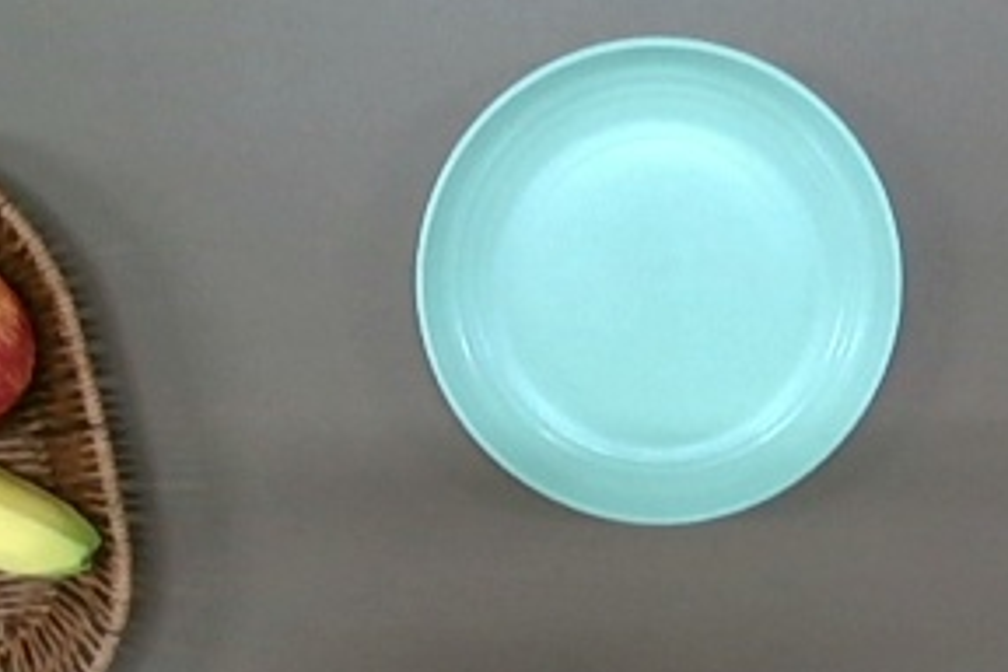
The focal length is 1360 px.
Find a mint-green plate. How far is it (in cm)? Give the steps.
Location: (656, 278)
Opposite edges: (658, 40), (658, 523)
Size in pixels = 523 − 40 = 483 px
True size ≈ 19.7 cm
Distance = focal length × true size / size in pixels = 1360 × 19.7 / 483 = 55.5 cm
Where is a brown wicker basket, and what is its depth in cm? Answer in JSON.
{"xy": [5, 656], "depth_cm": 60.1}
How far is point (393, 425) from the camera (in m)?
0.590
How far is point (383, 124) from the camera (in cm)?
55.9
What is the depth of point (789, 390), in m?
0.580
